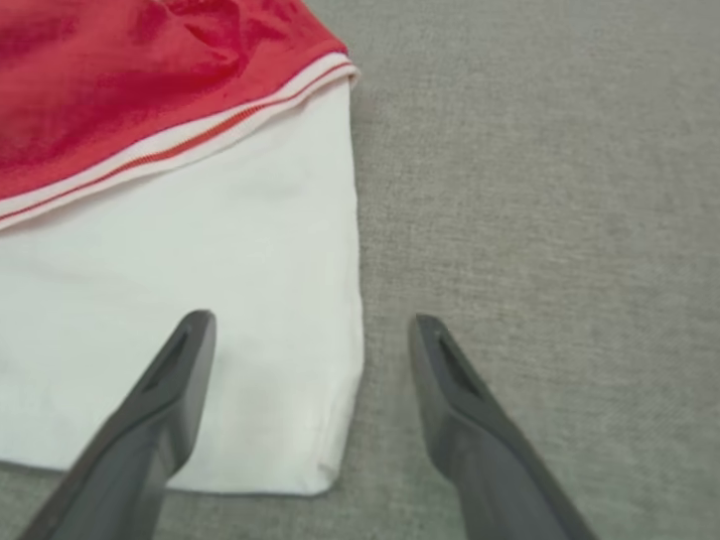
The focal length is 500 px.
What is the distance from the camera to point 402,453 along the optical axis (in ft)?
0.34

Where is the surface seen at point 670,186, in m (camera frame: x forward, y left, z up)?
(0.153, -0.090, 0.024)

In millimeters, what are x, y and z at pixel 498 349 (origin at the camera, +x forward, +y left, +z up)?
(117, -32, -18)

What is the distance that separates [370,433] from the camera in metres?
0.10

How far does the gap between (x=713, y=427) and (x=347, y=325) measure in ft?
0.27

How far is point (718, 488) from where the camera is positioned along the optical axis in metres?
0.10

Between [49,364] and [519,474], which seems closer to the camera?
[519,474]

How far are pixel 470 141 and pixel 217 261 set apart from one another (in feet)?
0.30

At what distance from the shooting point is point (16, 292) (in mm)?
131

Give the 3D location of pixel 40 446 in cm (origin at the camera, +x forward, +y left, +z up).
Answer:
(10.6, 7.4, -4.1)

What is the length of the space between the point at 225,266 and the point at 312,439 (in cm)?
5.9

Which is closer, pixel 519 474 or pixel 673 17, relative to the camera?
pixel 519 474

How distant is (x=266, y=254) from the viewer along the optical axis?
0.14 metres

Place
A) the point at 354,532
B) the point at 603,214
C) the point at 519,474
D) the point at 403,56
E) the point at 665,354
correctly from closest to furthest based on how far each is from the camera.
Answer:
the point at 519,474 → the point at 354,532 → the point at 665,354 → the point at 603,214 → the point at 403,56

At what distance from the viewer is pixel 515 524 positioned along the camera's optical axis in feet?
0.21

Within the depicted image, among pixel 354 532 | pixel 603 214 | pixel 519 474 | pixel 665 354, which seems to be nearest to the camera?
pixel 519 474

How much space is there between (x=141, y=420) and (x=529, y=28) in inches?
9.08

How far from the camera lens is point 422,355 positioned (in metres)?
0.10

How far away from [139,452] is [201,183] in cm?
10.4

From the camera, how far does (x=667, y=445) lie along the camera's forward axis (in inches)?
4.08

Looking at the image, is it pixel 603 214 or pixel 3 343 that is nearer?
pixel 3 343

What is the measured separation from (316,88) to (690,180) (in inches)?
4.71

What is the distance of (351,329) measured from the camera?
0.12 m
